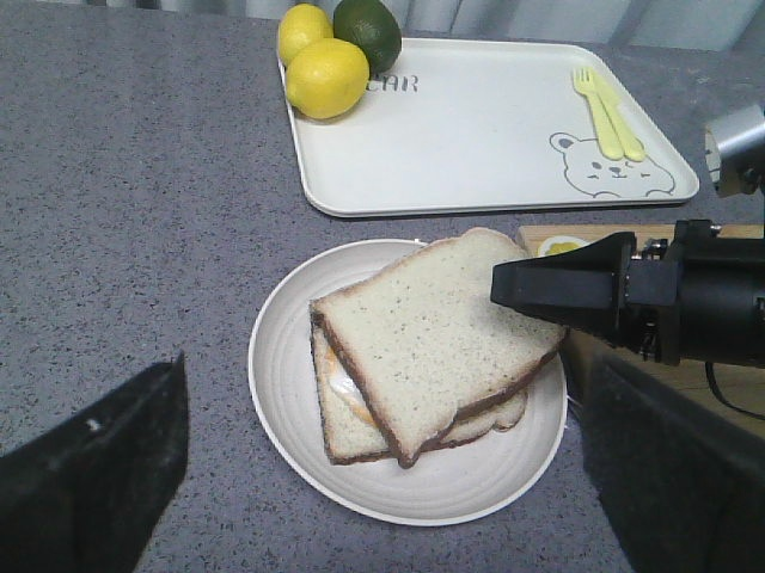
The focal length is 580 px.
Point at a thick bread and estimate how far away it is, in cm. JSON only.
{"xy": [432, 352], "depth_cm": 35.1}
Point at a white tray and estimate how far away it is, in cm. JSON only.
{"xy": [471, 125], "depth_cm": 57.9}
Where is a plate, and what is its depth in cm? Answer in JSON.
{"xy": [460, 484], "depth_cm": 33.8}
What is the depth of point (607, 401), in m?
0.10
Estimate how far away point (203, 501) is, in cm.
31.4
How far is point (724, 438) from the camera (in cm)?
7.8
